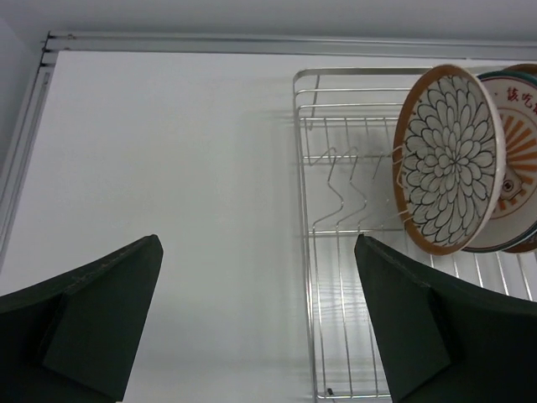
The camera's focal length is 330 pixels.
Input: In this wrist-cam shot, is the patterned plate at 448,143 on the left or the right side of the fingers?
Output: The patterned plate at 448,143? right.
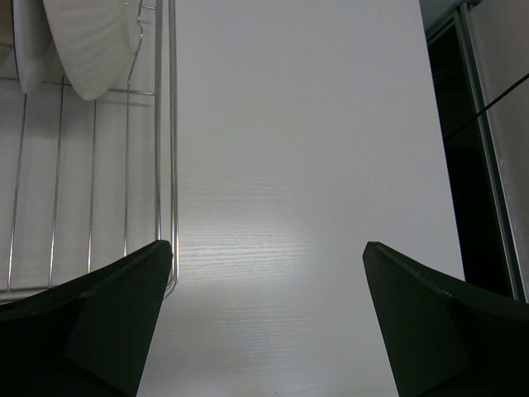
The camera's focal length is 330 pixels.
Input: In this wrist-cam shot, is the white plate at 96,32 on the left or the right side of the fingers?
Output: The white plate at 96,32? left.
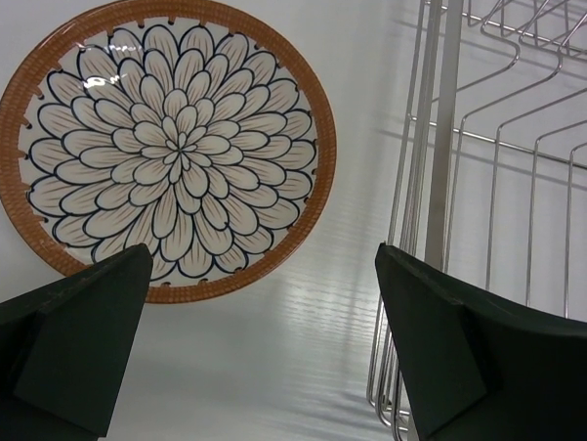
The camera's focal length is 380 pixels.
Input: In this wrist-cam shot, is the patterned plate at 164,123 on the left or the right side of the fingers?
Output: The patterned plate at 164,123? left.
